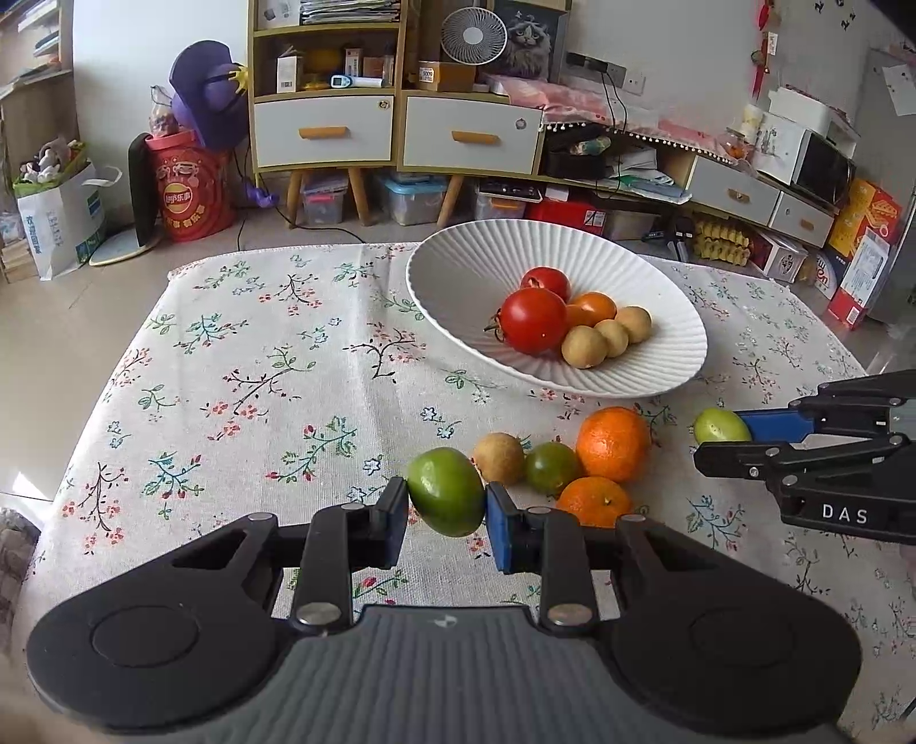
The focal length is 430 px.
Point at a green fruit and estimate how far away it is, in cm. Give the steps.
Location: (447, 499)
Endpoints: (430, 450), (464, 536)
Apparent size = sqrt((464 - 430)**2 + (536 - 450)**2) = 92 px
True size ~ 3.2 cm
Depth = focal length * true size / apparent size = 430 * 3.2 / 92 = 15.0 cm
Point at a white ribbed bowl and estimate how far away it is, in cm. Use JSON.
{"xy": [458, 268], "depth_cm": 29.5}
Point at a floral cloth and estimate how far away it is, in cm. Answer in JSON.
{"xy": [240, 366], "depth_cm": 24.8}
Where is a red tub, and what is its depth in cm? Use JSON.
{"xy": [189, 191], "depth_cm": 94.1}
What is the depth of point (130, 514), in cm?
16.7
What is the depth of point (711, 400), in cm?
26.3
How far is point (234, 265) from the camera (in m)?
0.33
